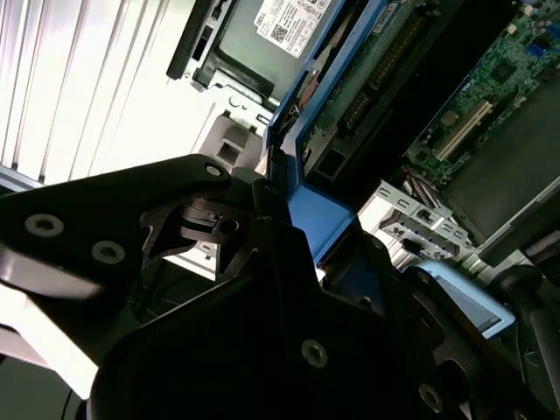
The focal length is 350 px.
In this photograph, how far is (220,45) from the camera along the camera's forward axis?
0.268 m

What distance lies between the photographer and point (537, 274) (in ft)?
1.836

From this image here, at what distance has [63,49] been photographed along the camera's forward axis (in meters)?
0.424

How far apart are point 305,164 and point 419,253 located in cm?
30.5

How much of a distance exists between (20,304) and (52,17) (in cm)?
47.5

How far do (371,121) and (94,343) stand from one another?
0.105 meters

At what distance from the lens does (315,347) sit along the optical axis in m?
0.068

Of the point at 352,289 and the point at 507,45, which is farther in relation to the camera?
the point at 507,45

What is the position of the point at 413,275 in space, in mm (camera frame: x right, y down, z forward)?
(48, 24, 123)

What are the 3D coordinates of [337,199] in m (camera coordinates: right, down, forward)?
(0.022, -0.003, 0.131)

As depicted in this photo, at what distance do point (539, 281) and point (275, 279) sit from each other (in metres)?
0.659

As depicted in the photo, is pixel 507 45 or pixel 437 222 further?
pixel 507 45

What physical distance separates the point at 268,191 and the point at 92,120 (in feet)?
1.462

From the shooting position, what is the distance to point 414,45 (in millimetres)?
111

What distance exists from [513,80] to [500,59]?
3.2cm

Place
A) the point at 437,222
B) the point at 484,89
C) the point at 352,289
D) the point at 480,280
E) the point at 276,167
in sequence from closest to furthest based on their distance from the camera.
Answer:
1. the point at 352,289
2. the point at 276,167
3. the point at 437,222
4. the point at 484,89
5. the point at 480,280

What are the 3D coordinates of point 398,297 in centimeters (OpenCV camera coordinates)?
(3.4, 2.5, 9.7)

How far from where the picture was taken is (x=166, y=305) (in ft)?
5.740

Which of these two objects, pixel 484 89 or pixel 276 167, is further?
pixel 484 89

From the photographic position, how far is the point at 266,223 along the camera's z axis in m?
0.094

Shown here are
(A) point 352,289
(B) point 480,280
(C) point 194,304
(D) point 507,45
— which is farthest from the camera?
(B) point 480,280

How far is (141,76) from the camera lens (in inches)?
17.22

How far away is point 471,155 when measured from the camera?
454 millimetres
